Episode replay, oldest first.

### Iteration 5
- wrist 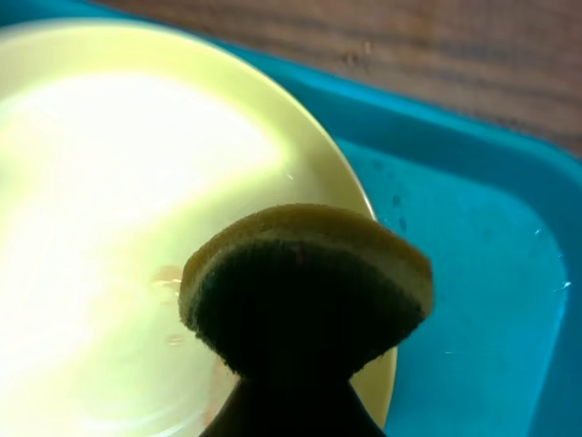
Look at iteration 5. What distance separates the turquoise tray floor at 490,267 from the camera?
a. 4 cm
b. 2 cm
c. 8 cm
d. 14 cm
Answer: d.

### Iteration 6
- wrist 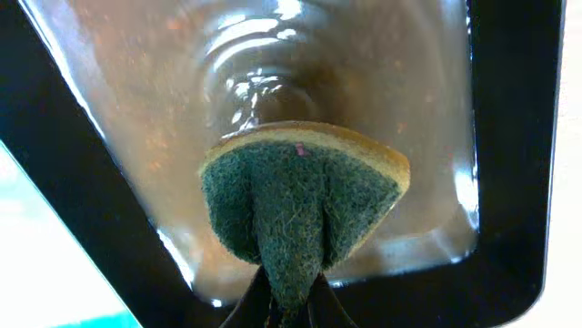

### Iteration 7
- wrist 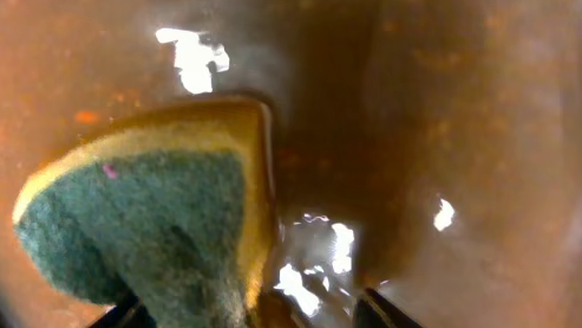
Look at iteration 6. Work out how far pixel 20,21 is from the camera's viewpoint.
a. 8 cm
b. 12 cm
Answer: b.

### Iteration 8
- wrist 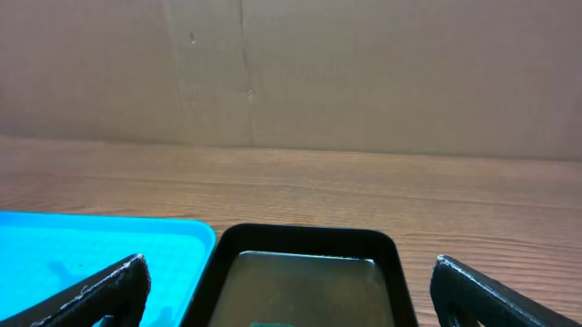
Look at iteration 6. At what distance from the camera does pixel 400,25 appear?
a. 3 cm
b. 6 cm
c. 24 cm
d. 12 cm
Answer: d.
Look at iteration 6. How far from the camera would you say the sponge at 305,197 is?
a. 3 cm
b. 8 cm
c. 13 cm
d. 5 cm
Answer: b.
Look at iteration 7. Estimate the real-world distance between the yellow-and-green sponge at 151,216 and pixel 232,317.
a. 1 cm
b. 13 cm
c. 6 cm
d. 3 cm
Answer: d.
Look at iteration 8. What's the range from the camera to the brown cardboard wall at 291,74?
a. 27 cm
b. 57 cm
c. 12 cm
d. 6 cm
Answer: b.
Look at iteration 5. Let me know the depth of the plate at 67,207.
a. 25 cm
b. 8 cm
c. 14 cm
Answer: c.
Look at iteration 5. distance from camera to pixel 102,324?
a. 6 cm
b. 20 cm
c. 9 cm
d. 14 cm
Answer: d.
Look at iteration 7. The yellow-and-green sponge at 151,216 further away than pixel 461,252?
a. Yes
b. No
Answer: b.
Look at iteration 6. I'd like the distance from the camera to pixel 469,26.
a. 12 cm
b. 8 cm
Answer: a.
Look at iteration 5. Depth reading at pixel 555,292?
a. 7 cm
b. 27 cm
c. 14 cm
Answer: c.
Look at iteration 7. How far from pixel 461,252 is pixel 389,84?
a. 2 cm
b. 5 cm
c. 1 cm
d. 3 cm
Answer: b.
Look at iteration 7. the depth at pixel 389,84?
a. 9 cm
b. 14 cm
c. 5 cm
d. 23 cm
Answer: a.
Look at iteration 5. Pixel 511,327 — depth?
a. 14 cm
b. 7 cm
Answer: a.
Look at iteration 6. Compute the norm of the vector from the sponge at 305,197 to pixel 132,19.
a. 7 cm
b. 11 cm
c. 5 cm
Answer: b.
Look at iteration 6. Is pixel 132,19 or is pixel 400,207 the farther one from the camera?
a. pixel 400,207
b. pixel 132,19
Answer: a.
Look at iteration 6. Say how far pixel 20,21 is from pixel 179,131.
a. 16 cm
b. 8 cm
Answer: b.
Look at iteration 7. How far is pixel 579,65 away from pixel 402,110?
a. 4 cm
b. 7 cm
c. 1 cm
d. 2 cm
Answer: a.
